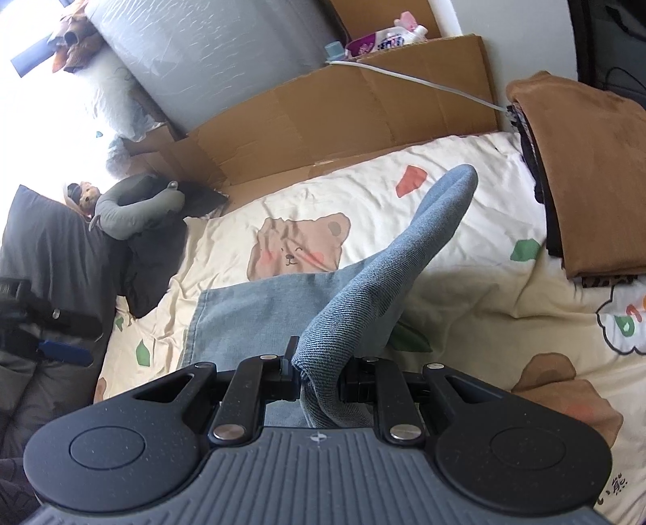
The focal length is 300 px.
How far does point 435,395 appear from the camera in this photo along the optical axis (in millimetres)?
74

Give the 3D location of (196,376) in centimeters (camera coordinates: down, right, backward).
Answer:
(2.9, -3.7, -7.9)

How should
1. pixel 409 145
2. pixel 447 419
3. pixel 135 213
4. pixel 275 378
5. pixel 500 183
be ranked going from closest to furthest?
pixel 447 419, pixel 275 378, pixel 500 183, pixel 409 145, pixel 135 213

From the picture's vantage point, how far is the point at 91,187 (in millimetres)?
710

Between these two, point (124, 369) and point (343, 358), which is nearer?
point (343, 358)

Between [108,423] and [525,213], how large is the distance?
483 mm

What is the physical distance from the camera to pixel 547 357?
259 millimetres

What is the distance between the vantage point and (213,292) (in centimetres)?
47.0

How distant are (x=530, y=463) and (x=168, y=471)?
69 millimetres

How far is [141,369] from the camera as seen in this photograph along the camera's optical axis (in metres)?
0.548

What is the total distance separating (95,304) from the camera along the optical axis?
651 mm

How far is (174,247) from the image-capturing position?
2.184 feet

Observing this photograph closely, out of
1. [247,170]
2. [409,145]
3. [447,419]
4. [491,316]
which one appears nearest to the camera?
[447,419]

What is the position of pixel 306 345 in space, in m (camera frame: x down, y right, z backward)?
(0.024, -0.006, -0.106)

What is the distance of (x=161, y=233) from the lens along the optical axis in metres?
0.665

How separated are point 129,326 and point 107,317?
104mm

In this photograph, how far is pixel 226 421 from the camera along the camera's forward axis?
0.195 feet

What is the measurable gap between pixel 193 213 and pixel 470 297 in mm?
711

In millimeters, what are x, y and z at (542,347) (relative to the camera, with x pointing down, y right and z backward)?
(79, 248, -269)

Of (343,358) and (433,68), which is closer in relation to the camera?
(343,358)

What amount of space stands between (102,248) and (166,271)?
251mm

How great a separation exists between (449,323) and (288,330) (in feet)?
0.683

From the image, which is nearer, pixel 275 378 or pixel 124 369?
pixel 275 378
